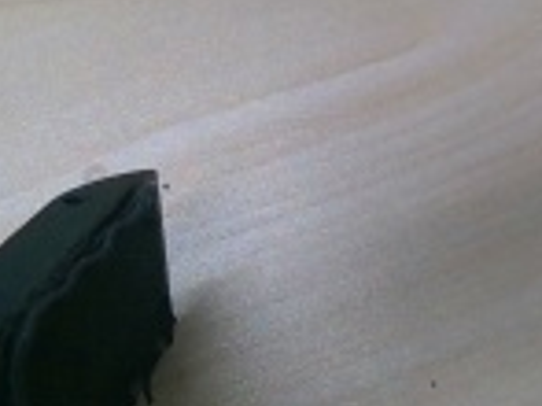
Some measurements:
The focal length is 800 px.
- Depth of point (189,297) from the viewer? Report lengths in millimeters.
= 110
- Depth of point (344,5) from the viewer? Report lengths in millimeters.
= 130
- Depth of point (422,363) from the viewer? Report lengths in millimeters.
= 101
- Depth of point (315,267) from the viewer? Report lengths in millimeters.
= 109
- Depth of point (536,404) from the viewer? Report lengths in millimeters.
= 96
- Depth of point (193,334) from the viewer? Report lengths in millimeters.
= 107
